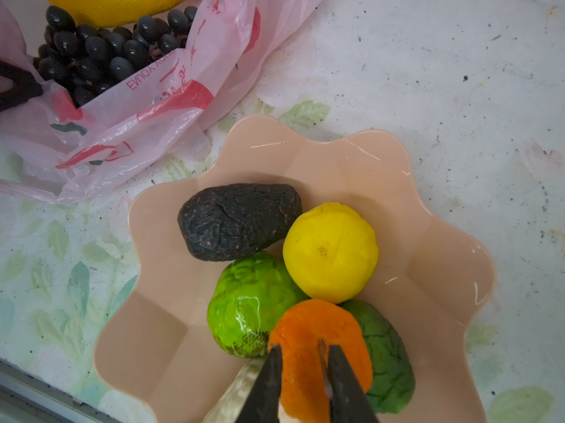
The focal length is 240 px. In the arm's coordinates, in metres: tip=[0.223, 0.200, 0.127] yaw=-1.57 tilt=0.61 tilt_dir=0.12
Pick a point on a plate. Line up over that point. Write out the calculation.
Plate: pixel (449, 256)
Where the gripper would land: (303, 352)
Gap right in the image ≈ 0.093 m
Gap up in the image ≈ 0.038 m
Image right, in the arm's axes = (cos(yaw), sin(yaw)) = (cos(-1.57), sin(-1.57)) = (0.001, -1.000)
Image up, in the arm's axes = (-sin(yaw), cos(yaw)) = (1.000, 0.001)
Move = gap right · image right + gap up · image up = 0.093 · (0.001, -1.000) + 0.038 · (1.000, 0.001) = (0.038, -0.093) m
Goal = tip + move = (0.223, 0.200) + (0.038, -0.093) = (0.261, 0.107) m
Distance to move = √(0.038² + (-0.093)²) = 0.100 m
Already lined up (within 0.02 m)? 0.100 ≥ 0.02, so no
